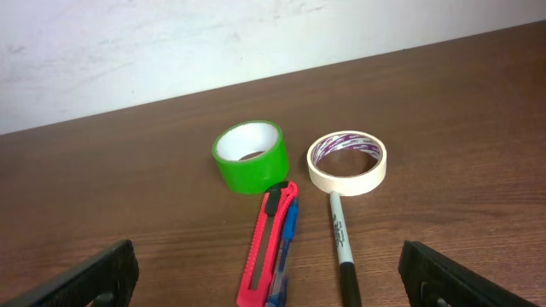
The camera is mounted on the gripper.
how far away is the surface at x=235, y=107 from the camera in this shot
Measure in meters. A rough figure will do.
0.53 meters or so.
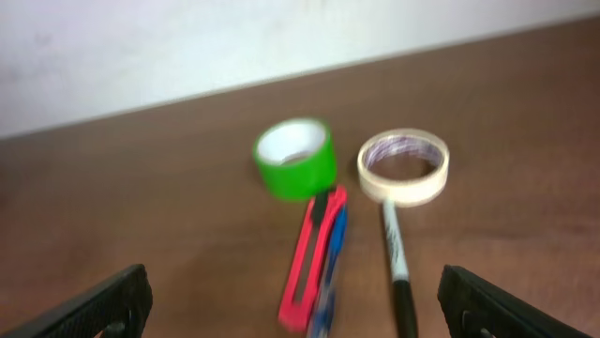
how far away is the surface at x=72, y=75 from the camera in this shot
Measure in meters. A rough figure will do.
0.63 meters or so.
